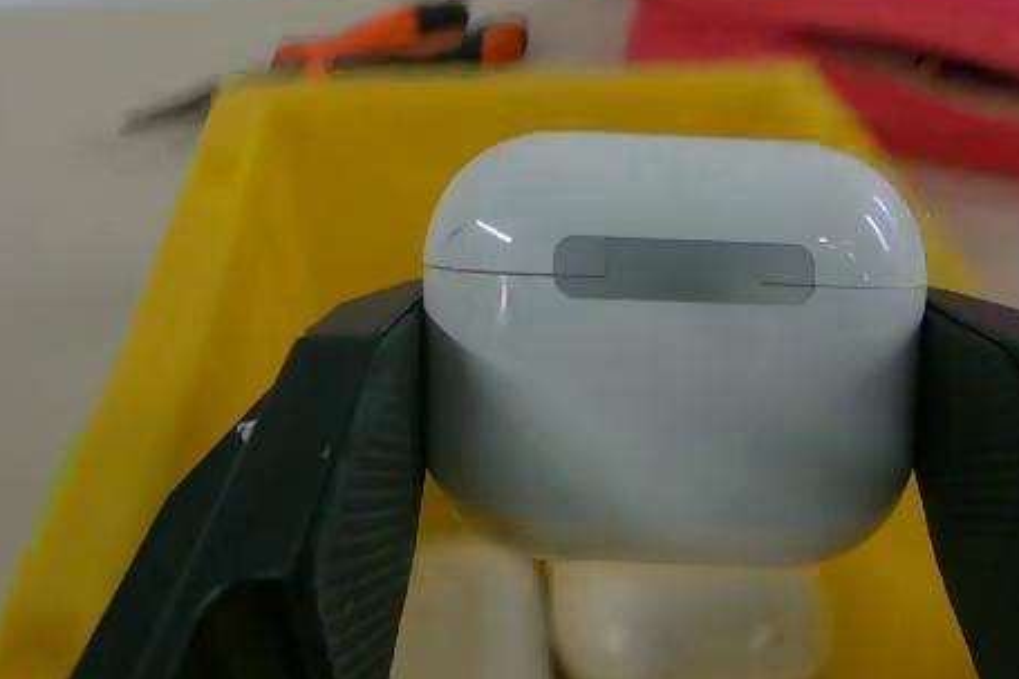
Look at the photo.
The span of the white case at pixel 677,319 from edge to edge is 4.9cm.
